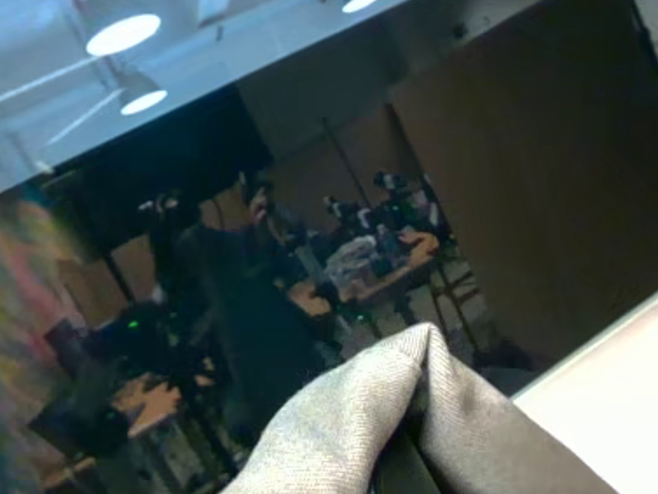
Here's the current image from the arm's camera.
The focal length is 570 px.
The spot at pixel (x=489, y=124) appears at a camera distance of 23.8 inches.
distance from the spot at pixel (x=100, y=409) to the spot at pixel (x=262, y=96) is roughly 12.8 inches
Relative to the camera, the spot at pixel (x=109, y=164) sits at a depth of 20.2 inches.
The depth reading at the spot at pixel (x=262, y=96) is 21.4 inches.
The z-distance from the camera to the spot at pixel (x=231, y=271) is 21.3 inches.
